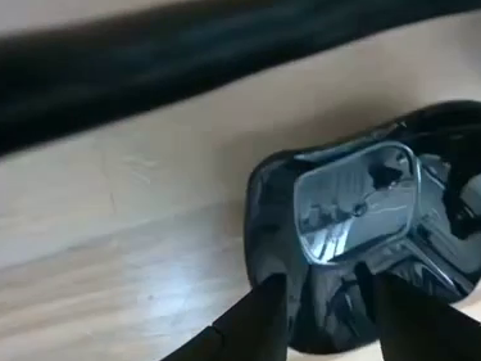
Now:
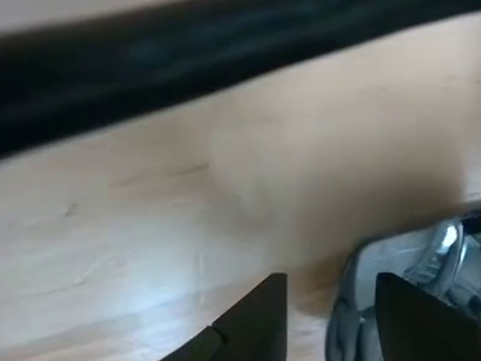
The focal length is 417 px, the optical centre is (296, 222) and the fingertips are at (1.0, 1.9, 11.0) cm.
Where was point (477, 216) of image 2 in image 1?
[421, 136]
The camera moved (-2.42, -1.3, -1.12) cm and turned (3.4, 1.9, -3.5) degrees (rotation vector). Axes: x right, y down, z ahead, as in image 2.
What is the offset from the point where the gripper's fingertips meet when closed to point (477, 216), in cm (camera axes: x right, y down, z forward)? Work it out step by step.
In image 1: (421, 136)
Lens distortion: small
Corrected for the turn = (421, 136) rotated by (-3.4, -1.9, 3.5) degrees = (409, 169)
Shift in x = 409 − 477 = -68 px
Pixels from centre = 409 − 296 = 113 px
Depth = (focal length × move right − pixels from centre × move ahead) / shift = (417 × (-2.42) − 113 × (-1.12)) / (-68) = (-1009.14 − (-126.56)) / (-68) = -882.58 / (-68) = 13.0 cm
Right of the camera = (x − centre x) × depth / focal length = (477 − 296) × 13.0 / 417 = 5.6 cm
Down from the camera = (y − centre y) × depth / focal length = (216 − 222) × 13.0 / 417 = -0.2 cm
From the fingertips = (right, down, depth) − fingertips = (5.6, -0.2, 13.0) − (1.0, 1.9, 11.0) = (4.6, -2.1, 2.0) cm
Is that point where the fingertips would close? no
